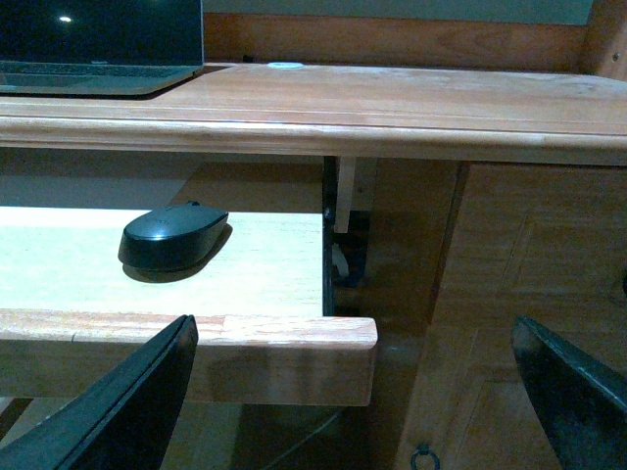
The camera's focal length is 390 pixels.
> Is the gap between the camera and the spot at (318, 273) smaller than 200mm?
Nope
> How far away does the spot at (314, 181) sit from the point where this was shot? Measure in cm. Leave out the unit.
42.3
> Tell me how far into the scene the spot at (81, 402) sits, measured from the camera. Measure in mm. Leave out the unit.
69
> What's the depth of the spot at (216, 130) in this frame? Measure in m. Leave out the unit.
0.323
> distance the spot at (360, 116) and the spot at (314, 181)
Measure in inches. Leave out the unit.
3.7
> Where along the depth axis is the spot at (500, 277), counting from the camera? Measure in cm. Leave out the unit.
40.3
